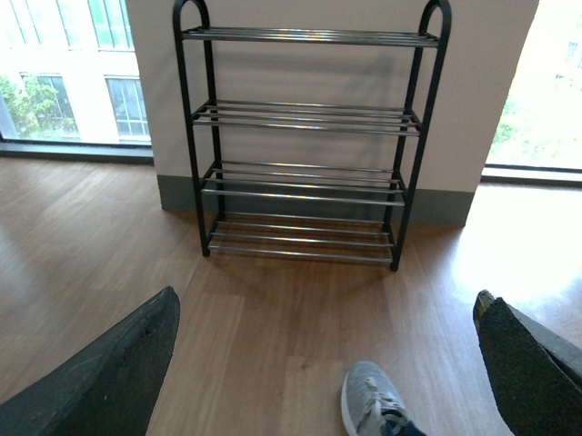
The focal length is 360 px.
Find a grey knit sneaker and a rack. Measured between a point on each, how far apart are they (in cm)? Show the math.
Grey knit sneaker: at (373, 406), depth ≈ 51.3 cm
Rack: at (307, 236), depth ≈ 103.6 cm
Gap across the image ≈ 23.3 cm
Depth gap = 103.6 - 51.3 = 52.3 cm
Distance = √(gap across the image² + depth gap²) = √(23.3² + 52.3²) = 57.3 cm
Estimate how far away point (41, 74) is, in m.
1.487
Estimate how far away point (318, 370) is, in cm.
67.0
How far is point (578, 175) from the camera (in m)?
1.366
